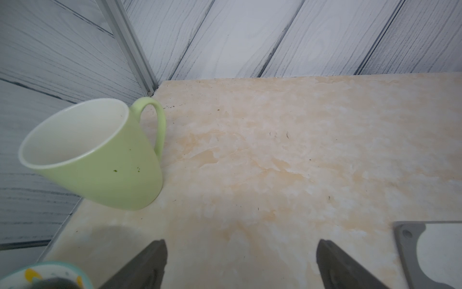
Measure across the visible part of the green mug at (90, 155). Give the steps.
Physical size ≈ 8.3 cm
Edges: (88, 199), (94, 99)
Size in the image = √((94 - 88)² + (199 - 99)²) = 100 px
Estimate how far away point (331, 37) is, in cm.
33.6
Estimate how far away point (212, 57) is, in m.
0.367
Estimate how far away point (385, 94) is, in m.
0.301
